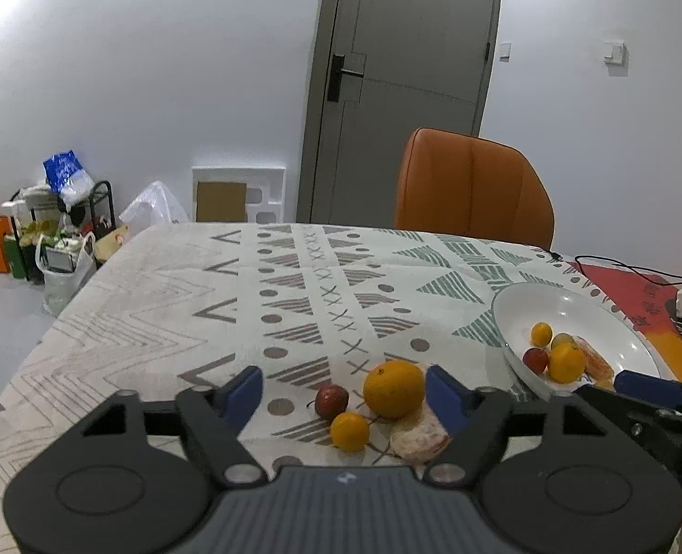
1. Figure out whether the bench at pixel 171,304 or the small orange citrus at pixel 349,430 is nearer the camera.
The small orange citrus.
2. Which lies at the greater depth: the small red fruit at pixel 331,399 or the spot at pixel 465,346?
The spot at pixel 465,346.
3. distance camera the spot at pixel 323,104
147.0 centimeters.
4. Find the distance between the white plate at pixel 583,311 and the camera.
33.4 centimeters.
